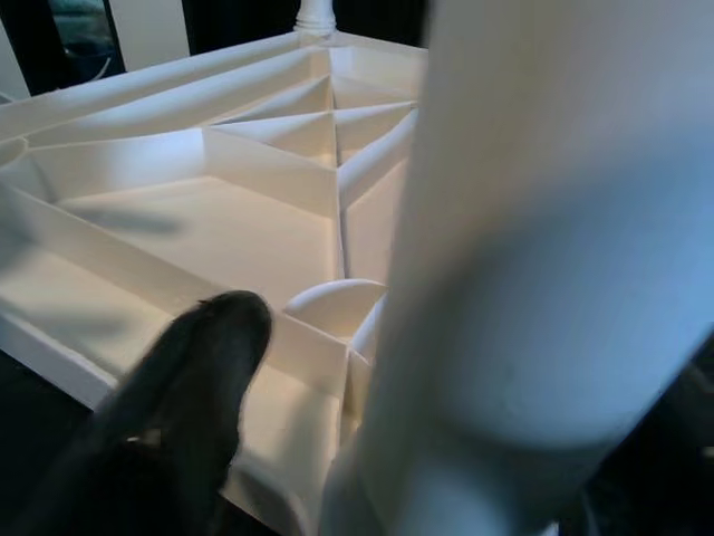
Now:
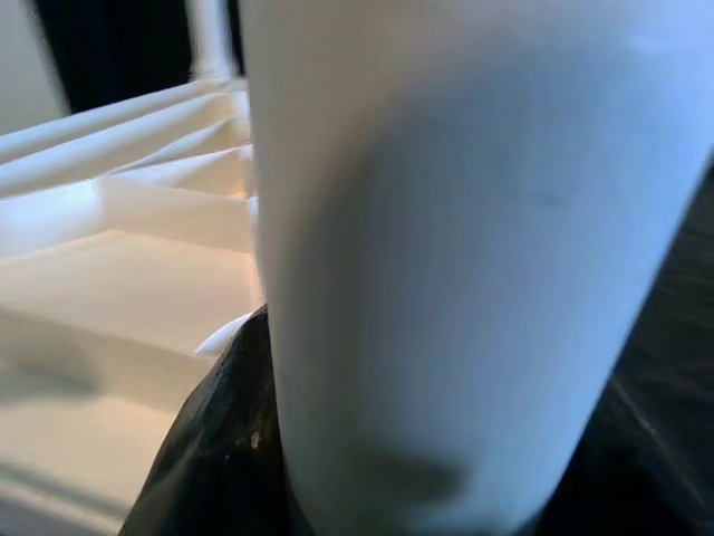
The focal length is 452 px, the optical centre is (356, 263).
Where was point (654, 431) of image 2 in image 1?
on the gripper
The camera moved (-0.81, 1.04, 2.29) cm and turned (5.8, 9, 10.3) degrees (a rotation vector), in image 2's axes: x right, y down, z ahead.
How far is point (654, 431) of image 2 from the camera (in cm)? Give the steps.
Match in image 1: it moves with the camera, so can't triangulate
Estimated depth ~ 5.7 cm
